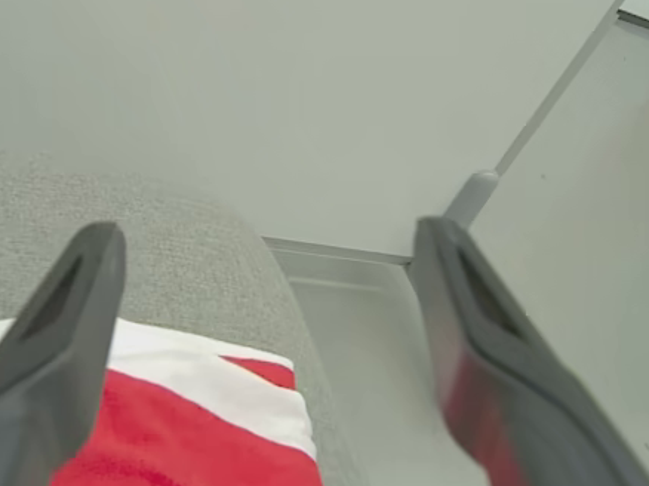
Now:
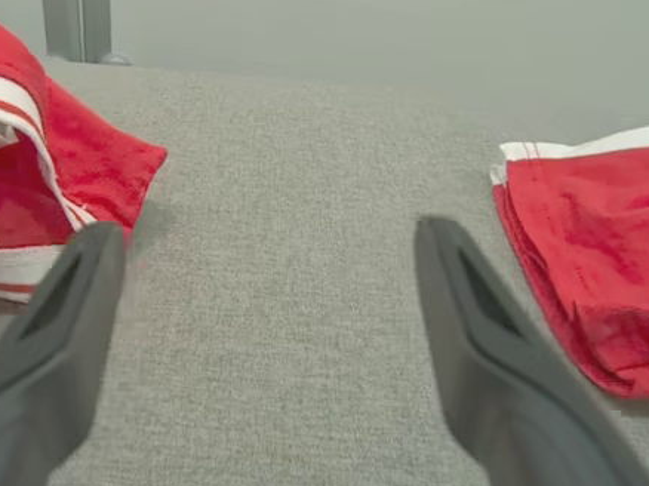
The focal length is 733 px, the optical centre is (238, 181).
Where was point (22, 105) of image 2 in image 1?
out of view
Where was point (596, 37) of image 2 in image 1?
[192, 38]
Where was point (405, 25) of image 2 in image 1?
out of view
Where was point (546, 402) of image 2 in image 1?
on the gripper
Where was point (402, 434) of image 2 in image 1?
out of view
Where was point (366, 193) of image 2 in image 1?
out of view
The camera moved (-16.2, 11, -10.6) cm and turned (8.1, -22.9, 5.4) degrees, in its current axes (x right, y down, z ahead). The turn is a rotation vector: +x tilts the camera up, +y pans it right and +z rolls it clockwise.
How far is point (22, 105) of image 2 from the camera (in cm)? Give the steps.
Match in image 1: out of view, so can't triangulate
Estimated depth ~ 23.6 cm
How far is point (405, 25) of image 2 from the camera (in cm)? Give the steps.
Match in image 1: out of view, so can't triangulate
Estimated depth ~ 80.6 cm
